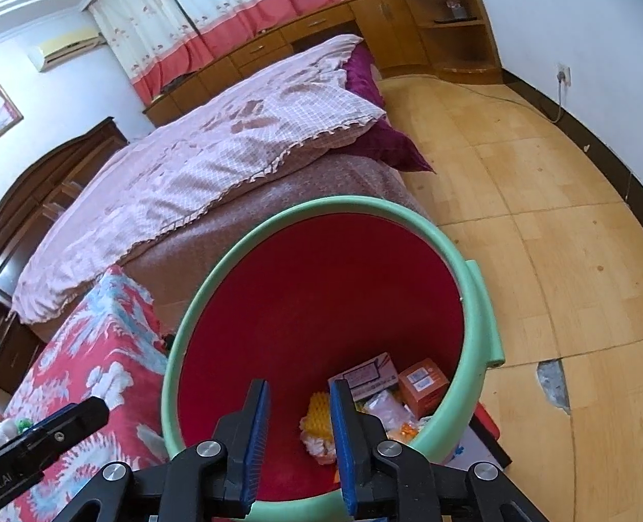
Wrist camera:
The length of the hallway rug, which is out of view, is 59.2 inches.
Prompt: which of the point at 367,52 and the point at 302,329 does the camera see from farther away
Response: point at 367,52

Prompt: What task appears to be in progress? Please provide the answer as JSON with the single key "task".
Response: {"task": "placing items into or retrieving items from a large container"}

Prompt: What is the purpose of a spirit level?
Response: A spirit level is used to check whether a surface is perfectly horizontal or vertical.

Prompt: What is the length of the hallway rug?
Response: The hallway rug is 59.2 inches long.

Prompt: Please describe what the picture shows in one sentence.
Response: The picture shows a bedroom seen at a tilt, with black gripper jaws in front of a large red-lined container with a green rim that holds a few small items, and a bed covered in pale pink fabric behind it.

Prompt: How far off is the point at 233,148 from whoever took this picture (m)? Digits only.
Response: 0.59

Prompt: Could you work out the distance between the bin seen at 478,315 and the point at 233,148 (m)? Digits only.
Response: 0.57

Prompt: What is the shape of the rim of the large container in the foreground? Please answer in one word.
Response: Round

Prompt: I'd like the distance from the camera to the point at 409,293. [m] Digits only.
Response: 0.29

